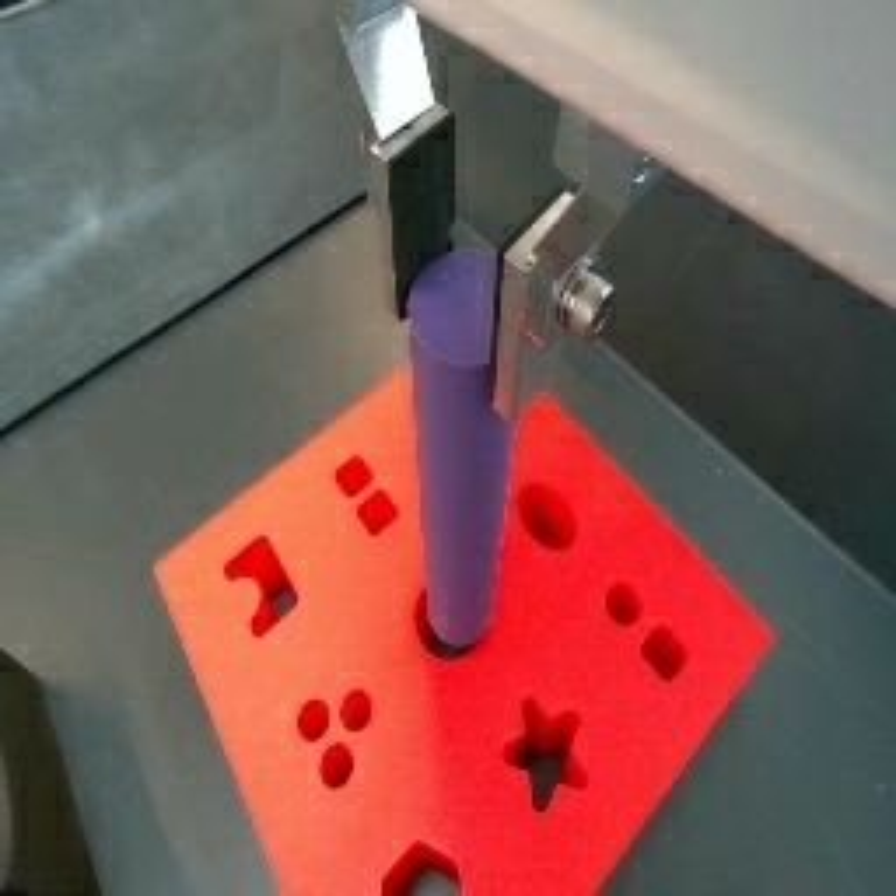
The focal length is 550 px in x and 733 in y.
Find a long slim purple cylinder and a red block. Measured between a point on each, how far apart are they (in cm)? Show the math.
Long slim purple cylinder: at (463, 446), depth ≈ 16.3 cm
Red block: at (365, 761), depth ≈ 24.5 cm
Gap across the image ≈ 11.4 cm
Depth gap = 24.5 - 16.3 = 8.2 cm
Total distance = √(gap across the image² + depth gap²) = √(11.4² + 8.2²) = 14.0 cm
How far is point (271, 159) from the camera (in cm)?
50.1
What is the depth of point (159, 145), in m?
0.459
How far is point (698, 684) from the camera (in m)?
0.254
